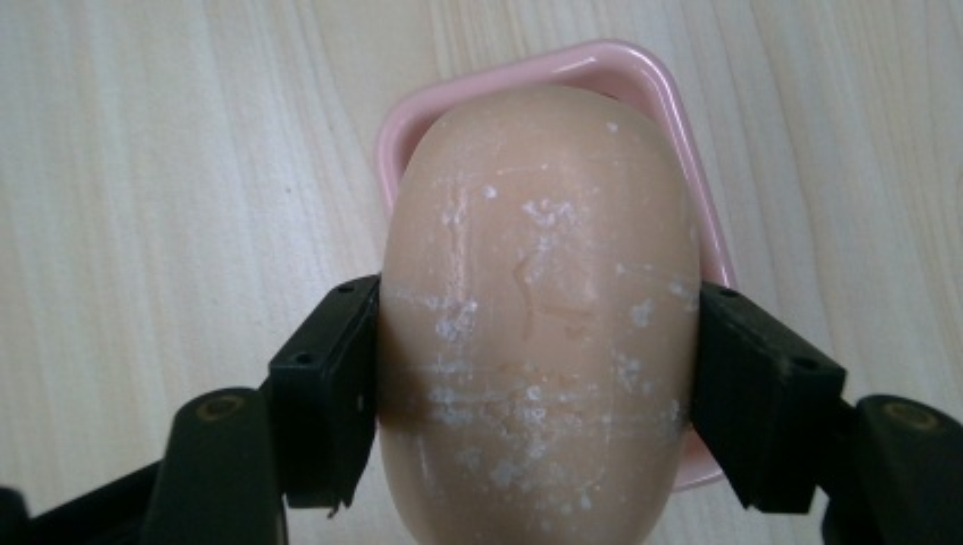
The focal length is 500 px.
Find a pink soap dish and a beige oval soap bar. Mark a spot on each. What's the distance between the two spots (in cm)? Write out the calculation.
Pink soap dish: pixel (607, 66), depth ≈ 13.4 cm
Beige oval soap bar: pixel (539, 280), depth ≈ 7.2 cm
Gap across the image ≈ 6.3 cm
Depth gap = 13.4 - 7.2 = 6.2 cm
Total distance = √(gap across the image² + depth gap²) = √(6.3² + 6.2²) = 8.8 cm
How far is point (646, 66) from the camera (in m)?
0.133
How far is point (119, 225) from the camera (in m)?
0.172
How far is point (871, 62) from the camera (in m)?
0.163
